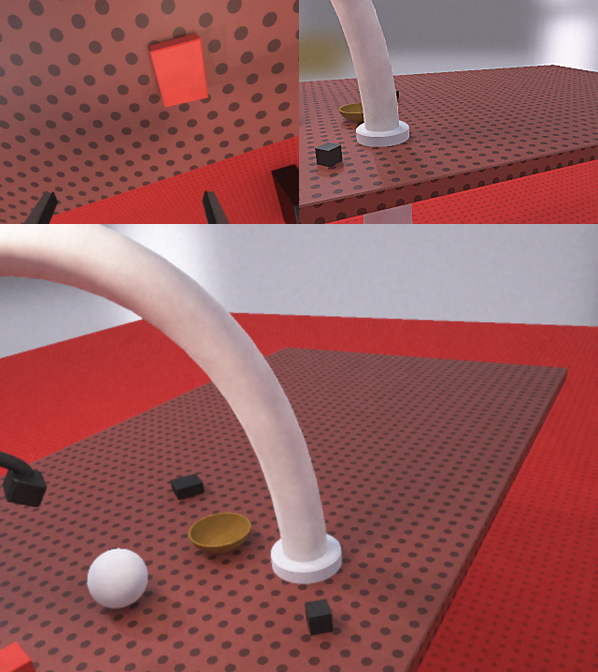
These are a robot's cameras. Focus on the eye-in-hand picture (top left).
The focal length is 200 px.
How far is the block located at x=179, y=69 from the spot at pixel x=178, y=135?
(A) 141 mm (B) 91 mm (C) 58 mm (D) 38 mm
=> B
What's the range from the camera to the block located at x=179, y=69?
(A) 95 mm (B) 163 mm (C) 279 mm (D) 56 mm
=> B
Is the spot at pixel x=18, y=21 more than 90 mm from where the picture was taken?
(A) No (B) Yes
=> B
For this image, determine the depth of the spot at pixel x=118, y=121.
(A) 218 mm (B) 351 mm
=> A
